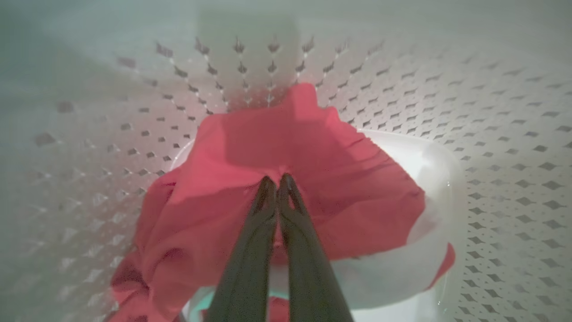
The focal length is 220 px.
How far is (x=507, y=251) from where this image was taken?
142 millimetres

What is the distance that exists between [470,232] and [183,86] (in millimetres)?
224

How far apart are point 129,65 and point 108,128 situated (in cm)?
4.6

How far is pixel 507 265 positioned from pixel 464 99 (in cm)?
12.5

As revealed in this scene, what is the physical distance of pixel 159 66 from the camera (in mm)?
85

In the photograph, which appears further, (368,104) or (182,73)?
(368,104)

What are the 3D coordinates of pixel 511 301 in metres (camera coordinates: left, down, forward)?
(-0.153, 0.098, 0.136)

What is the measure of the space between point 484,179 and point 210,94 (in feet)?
0.637

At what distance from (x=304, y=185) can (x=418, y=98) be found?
0.251ft

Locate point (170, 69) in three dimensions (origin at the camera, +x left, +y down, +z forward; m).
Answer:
(0.046, -0.035, 0.087)

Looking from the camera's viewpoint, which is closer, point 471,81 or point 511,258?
point 471,81

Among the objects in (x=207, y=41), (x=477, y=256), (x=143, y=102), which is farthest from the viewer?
(x=477, y=256)

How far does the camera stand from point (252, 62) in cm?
8.7

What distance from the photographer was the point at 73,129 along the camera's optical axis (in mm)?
96

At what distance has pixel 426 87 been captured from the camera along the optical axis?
105 mm

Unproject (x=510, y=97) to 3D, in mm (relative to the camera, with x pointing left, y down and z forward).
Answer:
(-106, -27, 98)

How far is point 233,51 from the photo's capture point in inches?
3.13

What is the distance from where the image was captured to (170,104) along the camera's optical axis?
11.5 centimetres

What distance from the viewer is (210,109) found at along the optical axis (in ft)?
0.419

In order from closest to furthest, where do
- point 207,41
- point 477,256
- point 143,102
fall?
point 207,41 → point 143,102 → point 477,256

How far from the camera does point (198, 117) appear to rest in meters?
0.135

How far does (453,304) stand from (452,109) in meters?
0.162

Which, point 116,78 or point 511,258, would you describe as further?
point 511,258
